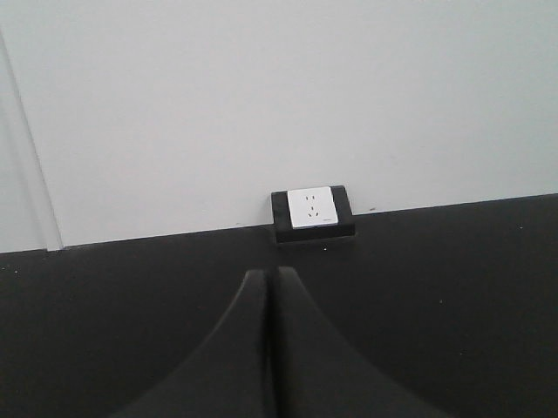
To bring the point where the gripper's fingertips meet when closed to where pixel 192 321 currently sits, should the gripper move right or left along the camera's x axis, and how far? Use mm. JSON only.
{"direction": "left", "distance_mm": 107}

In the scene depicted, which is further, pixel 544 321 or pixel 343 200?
pixel 343 200

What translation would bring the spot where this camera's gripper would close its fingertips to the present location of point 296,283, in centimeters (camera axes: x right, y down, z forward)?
(0.6, -0.8, -1.6)

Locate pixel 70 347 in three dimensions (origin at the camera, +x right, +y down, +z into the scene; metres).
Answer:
(-0.257, 0.201, 0.552)

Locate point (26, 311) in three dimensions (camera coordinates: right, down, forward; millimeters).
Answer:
(-362, 178, 638)

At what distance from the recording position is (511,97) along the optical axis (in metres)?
0.797

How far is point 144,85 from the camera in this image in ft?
2.425

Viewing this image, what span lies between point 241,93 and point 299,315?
0.700m

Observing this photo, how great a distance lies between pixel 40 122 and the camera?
2.444 ft

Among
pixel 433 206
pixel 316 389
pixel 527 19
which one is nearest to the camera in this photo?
pixel 316 389

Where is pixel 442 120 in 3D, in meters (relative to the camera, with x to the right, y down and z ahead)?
(0.319, -0.131, 0.805)

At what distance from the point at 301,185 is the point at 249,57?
0.261 metres

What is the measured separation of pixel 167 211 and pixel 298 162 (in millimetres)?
270

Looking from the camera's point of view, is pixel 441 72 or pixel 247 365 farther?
pixel 441 72

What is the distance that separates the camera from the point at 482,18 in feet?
2.423

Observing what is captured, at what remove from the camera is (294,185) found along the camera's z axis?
0.836 meters

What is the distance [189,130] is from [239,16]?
0.695 ft

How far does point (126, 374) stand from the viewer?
19.72 inches

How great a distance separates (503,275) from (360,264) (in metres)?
0.201

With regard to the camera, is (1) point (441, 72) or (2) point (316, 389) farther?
(1) point (441, 72)

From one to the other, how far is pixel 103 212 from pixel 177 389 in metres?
0.816

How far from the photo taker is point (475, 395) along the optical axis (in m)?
0.431

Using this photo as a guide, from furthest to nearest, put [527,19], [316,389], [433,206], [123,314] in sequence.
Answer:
[433,206] > [527,19] > [123,314] > [316,389]

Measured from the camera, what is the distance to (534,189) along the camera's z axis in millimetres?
872

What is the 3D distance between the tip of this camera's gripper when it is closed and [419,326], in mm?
474

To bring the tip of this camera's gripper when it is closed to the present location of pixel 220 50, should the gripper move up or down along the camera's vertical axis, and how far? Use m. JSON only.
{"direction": "up", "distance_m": 0.268}

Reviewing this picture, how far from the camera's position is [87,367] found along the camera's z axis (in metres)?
0.516
